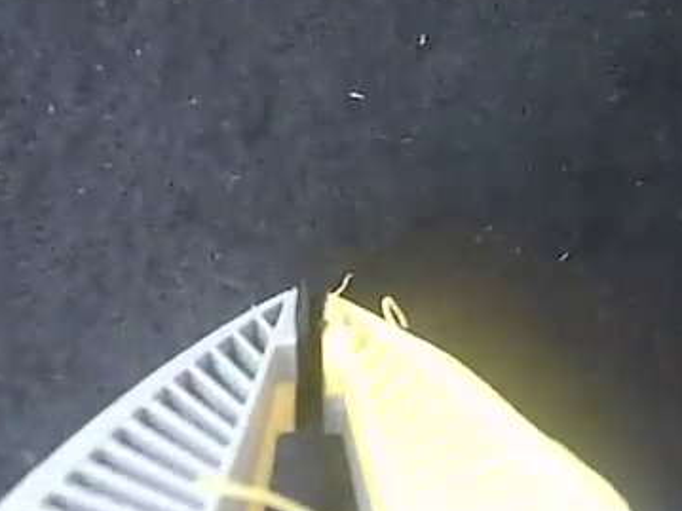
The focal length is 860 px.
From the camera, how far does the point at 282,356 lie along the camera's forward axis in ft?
0.382

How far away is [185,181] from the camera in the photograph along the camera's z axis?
0.468 ft

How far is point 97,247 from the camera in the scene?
14.5cm

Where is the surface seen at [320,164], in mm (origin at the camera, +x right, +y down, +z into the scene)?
(-3, -15, 140)

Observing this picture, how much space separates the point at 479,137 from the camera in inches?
5.43

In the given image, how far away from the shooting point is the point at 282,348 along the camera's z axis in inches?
4.58

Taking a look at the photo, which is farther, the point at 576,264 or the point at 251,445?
the point at 576,264

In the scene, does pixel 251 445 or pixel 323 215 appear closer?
pixel 251 445

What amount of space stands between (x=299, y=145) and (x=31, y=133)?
1.75 inches

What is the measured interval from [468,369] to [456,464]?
45 mm

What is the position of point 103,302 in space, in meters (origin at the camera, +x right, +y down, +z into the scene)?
(-0.038, 0.007, 0.145)

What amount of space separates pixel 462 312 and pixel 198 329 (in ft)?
0.140

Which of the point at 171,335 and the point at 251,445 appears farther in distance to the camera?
the point at 171,335

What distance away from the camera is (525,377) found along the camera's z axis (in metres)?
0.139

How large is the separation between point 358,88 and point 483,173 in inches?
0.98

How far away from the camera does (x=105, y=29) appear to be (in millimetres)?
144

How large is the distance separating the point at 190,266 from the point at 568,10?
0.074 metres

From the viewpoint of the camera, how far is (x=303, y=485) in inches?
5.22

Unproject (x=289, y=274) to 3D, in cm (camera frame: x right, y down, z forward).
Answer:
(-0.8, 0.3, 14.2)

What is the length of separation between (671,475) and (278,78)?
8.8cm

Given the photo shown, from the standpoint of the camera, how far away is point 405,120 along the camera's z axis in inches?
5.48
